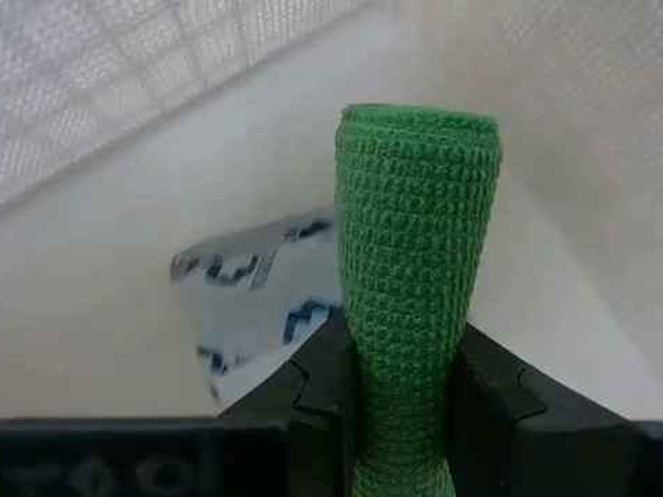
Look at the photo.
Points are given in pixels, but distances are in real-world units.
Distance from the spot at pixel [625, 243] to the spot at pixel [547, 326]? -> 53 millimeters
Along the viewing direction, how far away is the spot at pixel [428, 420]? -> 83 millimeters
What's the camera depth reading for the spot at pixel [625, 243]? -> 194 millimeters
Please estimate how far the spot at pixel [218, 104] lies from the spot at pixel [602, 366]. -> 228 millimeters
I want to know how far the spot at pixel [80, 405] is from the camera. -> 199 millimeters
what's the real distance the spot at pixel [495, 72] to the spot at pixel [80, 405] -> 236 millimeters
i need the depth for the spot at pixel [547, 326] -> 214 millimeters
